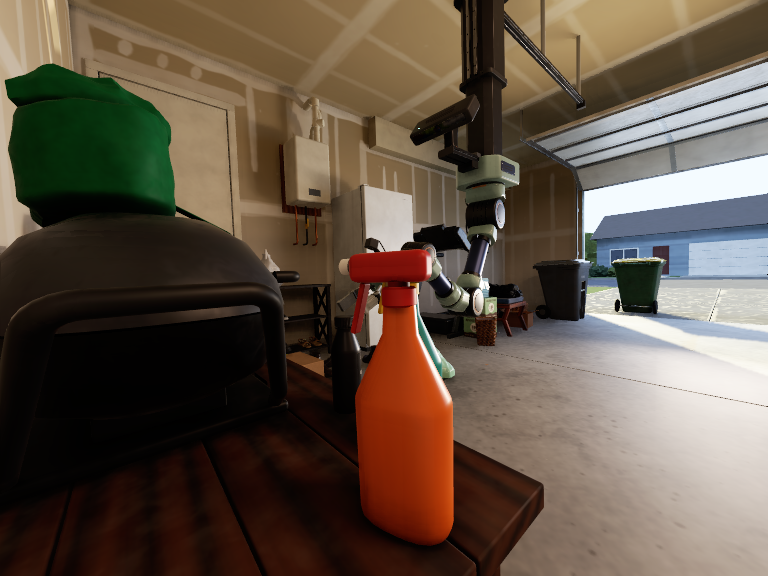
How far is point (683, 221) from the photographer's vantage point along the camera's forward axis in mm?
21551

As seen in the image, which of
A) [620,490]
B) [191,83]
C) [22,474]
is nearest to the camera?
[22,474]

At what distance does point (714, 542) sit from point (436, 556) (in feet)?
4.42

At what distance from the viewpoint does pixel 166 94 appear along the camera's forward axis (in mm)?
2639

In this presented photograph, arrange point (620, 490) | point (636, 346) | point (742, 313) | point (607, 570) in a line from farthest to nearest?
point (742, 313) → point (636, 346) → point (620, 490) → point (607, 570)

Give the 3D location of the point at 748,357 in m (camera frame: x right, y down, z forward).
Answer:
(3.334, 0.636, 2.710)

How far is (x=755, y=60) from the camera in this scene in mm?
2544

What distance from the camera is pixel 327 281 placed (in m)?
3.73

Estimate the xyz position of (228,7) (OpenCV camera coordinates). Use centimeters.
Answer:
(-121.9, -219.8, 232.2)

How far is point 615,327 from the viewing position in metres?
4.22

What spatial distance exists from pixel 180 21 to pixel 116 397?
343.9cm

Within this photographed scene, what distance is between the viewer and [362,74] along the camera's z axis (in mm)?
3154

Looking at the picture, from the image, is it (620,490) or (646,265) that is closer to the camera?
(620,490)

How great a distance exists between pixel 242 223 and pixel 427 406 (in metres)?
3.29

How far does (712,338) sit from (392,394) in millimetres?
4974

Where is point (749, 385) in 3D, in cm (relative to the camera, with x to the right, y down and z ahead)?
(259.0, 69.1, 210.0)

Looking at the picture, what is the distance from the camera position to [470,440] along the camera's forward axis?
1.54 metres

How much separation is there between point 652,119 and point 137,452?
5.18 m

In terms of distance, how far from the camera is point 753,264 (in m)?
18.57

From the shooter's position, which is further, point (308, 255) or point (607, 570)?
point (308, 255)

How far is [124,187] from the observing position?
0.36m

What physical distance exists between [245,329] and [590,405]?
223.0 centimetres
